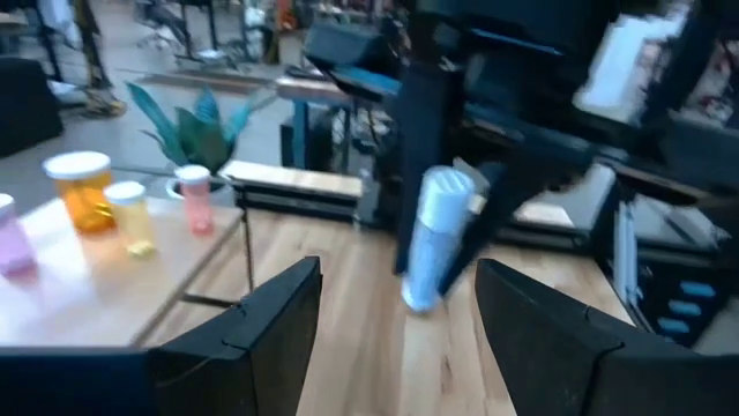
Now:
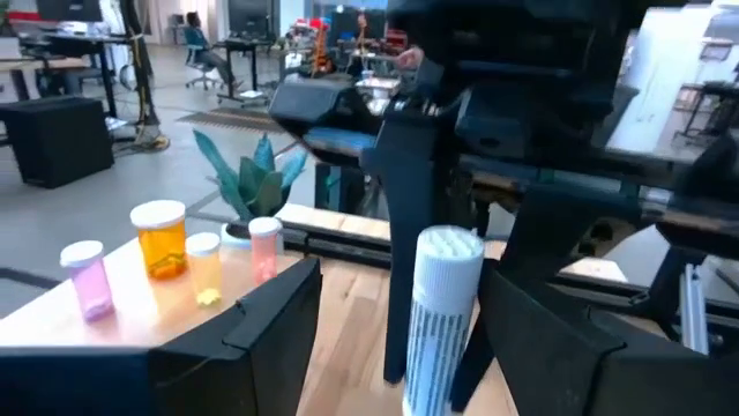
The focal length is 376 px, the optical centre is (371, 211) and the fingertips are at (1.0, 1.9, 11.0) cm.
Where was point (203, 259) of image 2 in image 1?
[128, 208]
